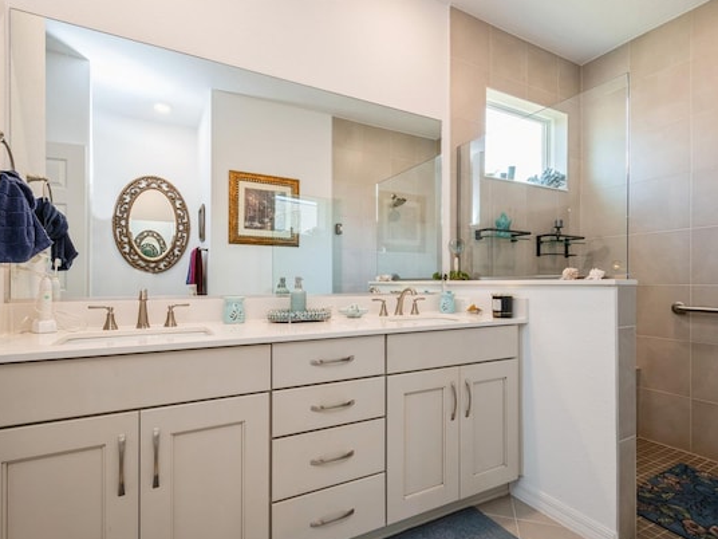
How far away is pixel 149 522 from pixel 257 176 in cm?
137

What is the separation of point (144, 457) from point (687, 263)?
9.72 feet

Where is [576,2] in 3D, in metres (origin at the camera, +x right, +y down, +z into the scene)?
(1.34, -1.65, 2.36)

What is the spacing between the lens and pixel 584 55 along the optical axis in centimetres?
295

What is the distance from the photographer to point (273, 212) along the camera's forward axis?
6.00ft

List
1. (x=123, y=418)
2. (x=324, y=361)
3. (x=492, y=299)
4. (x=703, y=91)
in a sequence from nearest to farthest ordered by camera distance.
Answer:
(x=123, y=418) < (x=324, y=361) < (x=492, y=299) < (x=703, y=91)

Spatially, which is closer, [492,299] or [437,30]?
[492,299]

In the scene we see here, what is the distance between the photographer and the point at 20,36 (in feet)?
4.54

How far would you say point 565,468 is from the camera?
5.26ft

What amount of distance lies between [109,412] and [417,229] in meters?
1.81

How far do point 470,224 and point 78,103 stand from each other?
2094 mm

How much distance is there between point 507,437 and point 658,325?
1.53 meters

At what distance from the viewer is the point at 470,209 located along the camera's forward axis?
247 centimetres

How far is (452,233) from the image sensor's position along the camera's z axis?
2.43 metres

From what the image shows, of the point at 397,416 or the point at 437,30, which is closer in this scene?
the point at 397,416

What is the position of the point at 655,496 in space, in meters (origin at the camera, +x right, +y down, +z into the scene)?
(1.42, 1.09, 1.80)

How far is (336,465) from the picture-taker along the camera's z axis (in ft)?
4.32

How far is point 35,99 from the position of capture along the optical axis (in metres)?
1.41

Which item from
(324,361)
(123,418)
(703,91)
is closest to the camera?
(123,418)

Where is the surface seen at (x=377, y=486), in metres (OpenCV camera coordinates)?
(0.07, 0.81, 1.39)

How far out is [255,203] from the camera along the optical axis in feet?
5.85

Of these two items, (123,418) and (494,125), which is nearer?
(123,418)

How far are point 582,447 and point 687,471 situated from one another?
1073 millimetres
